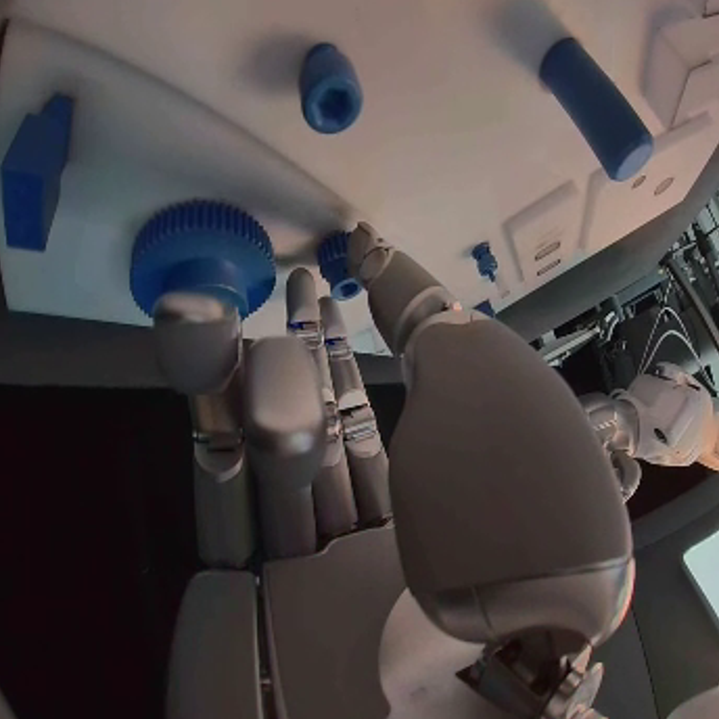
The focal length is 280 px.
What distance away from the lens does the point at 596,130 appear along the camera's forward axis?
5.2cm

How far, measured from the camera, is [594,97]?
4.9cm

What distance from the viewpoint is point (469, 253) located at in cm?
17.8

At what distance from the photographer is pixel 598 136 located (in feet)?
0.169
